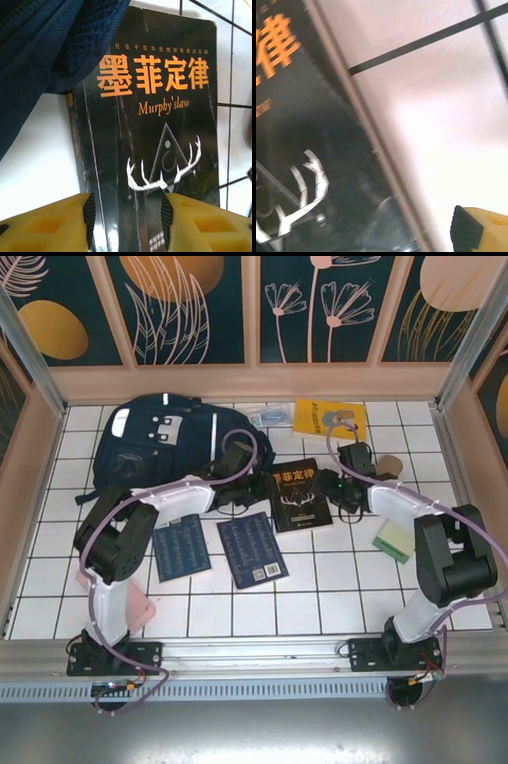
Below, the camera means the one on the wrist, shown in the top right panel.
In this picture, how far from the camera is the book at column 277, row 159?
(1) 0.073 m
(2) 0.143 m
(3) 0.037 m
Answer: 2
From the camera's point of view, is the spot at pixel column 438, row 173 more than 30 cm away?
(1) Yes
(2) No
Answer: 2
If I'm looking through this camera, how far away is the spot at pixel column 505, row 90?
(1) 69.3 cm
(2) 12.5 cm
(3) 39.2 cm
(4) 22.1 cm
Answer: 2
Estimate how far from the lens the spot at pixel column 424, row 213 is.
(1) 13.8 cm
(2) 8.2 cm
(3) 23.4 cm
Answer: 1
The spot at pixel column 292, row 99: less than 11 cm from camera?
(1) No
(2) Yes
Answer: 1
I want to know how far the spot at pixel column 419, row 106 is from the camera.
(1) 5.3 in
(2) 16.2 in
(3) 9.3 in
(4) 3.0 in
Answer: 1
